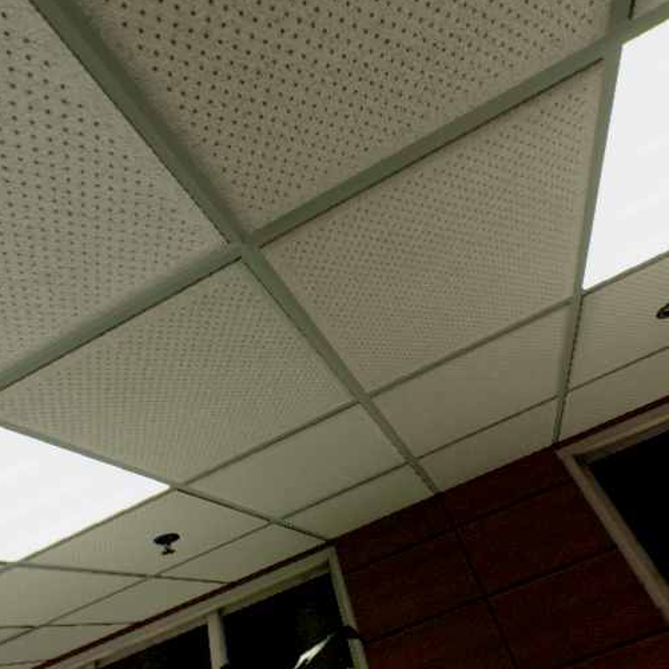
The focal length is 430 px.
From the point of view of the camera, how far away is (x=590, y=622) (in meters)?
2.69

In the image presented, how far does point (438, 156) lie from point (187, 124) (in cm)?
60

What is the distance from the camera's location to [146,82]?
2.68ft

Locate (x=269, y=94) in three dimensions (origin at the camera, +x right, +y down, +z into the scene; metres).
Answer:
(-0.13, -0.48, 0.89)

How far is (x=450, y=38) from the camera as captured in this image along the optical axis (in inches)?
36.0

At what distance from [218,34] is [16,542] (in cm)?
234

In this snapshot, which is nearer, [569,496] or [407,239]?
[407,239]

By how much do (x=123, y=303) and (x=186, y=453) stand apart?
898mm

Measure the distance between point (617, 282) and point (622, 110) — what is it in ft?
2.79

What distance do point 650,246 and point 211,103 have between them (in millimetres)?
1682

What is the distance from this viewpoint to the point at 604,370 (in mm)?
2484

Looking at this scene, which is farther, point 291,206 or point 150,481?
point 150,481

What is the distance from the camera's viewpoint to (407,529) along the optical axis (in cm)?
340

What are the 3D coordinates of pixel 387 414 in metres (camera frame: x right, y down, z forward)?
(0.27, 0.40, 2.10)

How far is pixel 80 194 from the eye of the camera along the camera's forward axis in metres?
0.93

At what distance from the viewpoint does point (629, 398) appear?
301 cm

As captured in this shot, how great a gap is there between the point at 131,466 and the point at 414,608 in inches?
96.8

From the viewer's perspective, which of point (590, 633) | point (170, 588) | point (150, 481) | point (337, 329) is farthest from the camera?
point (170, 588)

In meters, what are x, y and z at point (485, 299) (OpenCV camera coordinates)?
(0.57, -0.13, 1.62)

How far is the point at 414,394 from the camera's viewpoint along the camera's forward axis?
2.03 m

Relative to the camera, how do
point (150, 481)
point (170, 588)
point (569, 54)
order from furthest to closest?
1. point (170, 588)
2. point (150, 481)
3. point (569, 54)

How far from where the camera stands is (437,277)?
57.0 inches
